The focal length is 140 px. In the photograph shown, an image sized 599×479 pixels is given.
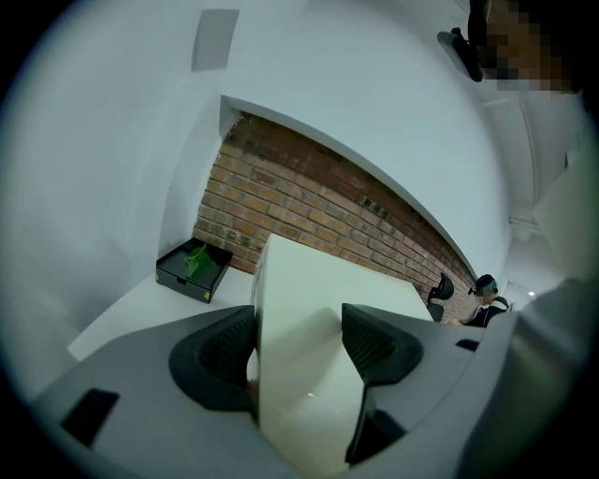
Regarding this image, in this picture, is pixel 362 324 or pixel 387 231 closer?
pixel 362 324

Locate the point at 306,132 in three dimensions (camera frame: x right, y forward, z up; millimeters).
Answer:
(22, 503, 433)

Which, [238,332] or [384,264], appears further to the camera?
[384,264]

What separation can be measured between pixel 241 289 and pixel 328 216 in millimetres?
541

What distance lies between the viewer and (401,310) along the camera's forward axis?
4.93 inches

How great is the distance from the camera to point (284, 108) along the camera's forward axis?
0.408 m

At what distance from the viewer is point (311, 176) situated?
2.125 feet

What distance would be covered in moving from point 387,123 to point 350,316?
2.471 ft

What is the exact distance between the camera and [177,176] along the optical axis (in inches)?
15.33

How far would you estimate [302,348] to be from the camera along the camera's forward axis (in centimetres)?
7.8

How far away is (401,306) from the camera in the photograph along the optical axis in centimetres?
12.8

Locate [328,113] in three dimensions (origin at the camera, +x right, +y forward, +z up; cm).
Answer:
(10.2, 43.0, 47.0)

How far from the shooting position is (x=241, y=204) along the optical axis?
2.069 feet

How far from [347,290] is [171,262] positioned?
58.5cm

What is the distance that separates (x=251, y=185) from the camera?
617 mm

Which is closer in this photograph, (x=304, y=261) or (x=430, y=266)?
(x=304, y=261)

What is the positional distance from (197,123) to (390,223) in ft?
3.464

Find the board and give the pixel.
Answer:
(308, 374)
